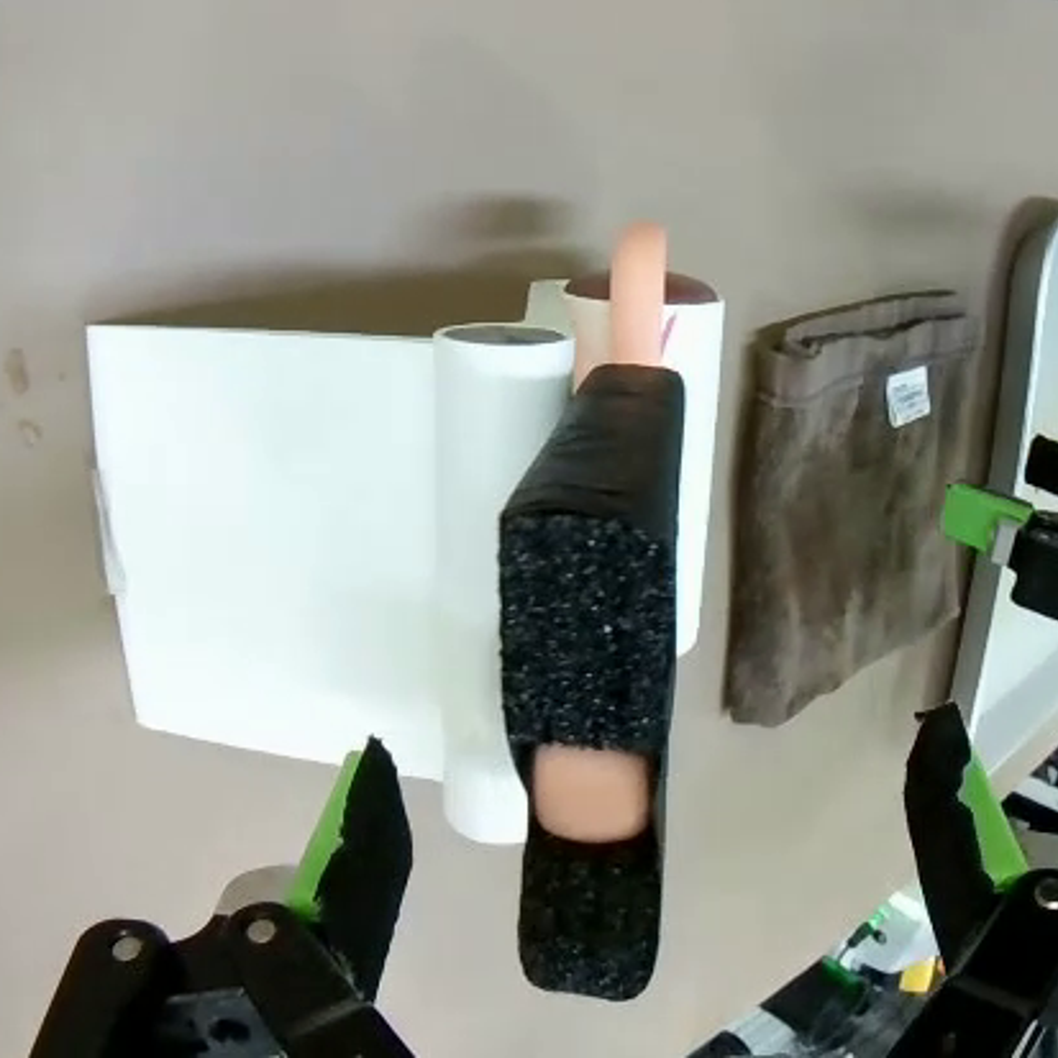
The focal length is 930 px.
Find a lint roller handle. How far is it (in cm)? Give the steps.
Pixel: (590, 626)
Opposite edges: (500, 608), (674, 615)
Size in the image = sqrt((674 - 500)^2 + (615 - 608)^2) = 174 px
True size ≈ 2.0 cm
Distance from the camera = focal length * true size / size in the image = 930 * 2.0 / 174 = 10.7 cm
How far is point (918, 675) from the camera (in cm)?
49.7
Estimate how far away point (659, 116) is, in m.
0.281
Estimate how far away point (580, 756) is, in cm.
11.5
